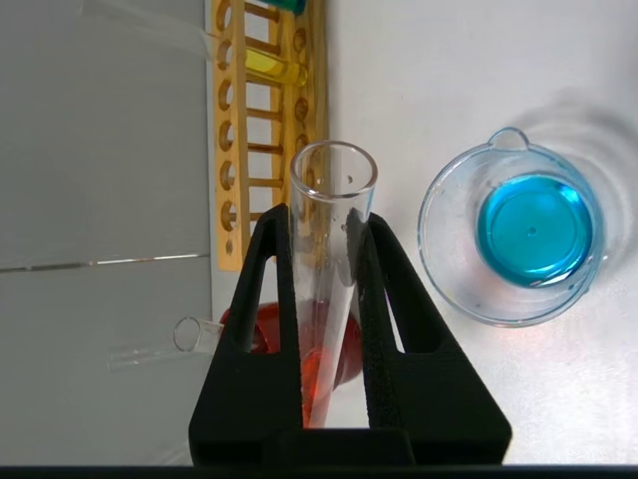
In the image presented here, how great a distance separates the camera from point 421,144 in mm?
290

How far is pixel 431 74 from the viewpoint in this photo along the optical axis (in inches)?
11.08

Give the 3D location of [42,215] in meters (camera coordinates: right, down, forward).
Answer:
(-0.276, -0.024, 0.404)

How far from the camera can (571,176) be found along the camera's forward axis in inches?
8.78

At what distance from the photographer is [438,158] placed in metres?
0.281

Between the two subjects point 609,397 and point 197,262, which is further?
point 197,262

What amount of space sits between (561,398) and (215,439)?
226 millimetres

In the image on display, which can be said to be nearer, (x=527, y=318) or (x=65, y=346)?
(x=527, y=318)

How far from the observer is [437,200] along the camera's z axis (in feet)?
0.905

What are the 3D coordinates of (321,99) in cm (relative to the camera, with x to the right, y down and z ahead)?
(0.1, -11.4, 34.9)

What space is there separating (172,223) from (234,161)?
8.80 inches

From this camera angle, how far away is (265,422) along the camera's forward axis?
6.9cm

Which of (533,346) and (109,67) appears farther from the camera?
(109,67)

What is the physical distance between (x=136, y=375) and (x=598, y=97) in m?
0.483

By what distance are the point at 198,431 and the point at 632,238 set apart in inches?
8.55

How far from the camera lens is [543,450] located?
0.798 ft

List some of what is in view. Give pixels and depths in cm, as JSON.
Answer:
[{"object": "container", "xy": [512, 229], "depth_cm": 24.6}]

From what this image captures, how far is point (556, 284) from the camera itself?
0.758 feet
